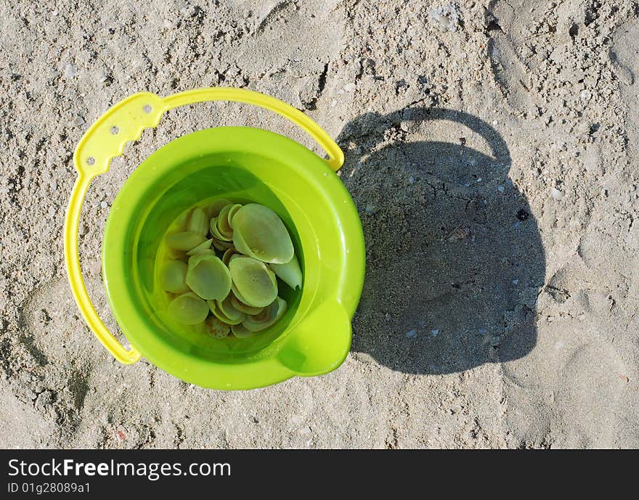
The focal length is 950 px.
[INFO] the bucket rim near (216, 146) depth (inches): 26.1
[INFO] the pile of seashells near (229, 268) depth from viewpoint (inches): 28.2
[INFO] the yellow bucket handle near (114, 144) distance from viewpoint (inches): 27.1
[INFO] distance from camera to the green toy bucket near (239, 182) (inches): 28.4
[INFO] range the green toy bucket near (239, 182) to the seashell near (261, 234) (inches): 1.8
